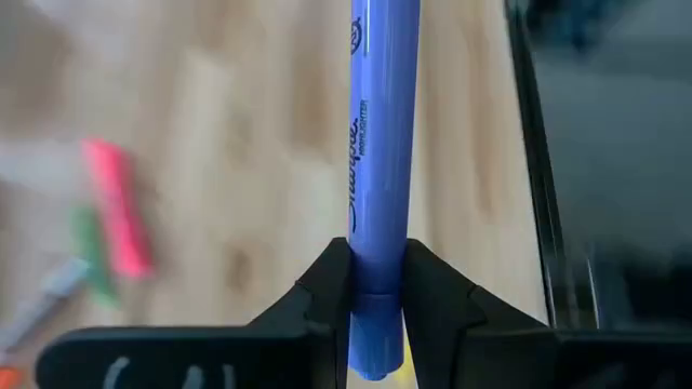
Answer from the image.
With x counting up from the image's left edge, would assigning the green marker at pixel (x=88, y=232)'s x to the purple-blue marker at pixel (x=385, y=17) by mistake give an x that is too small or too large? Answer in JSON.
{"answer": "too small"}
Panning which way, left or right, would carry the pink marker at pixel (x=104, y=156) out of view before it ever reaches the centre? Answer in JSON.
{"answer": "right"}
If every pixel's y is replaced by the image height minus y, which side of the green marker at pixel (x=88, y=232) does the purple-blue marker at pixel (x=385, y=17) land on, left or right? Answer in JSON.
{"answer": "right"}
